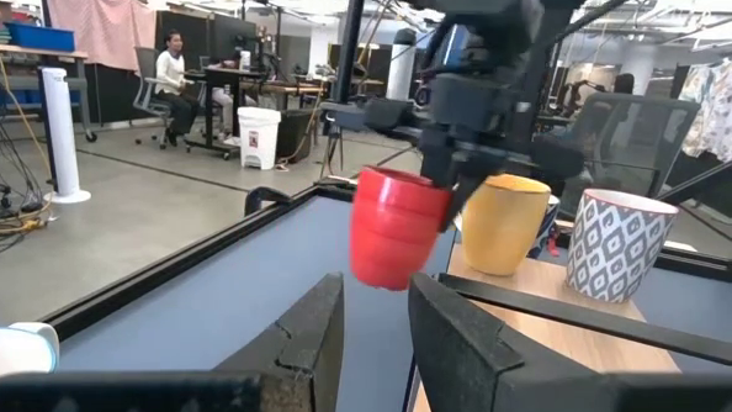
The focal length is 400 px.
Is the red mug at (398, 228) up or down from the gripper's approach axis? Down
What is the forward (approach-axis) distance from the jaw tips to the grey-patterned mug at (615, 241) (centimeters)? 26.9 cm
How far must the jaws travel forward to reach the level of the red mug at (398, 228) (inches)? 9.1 in
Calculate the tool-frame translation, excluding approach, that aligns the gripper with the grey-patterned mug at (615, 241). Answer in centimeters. Right: 26.4 cm, then down: 10.0 cm
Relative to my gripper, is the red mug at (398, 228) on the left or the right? Right
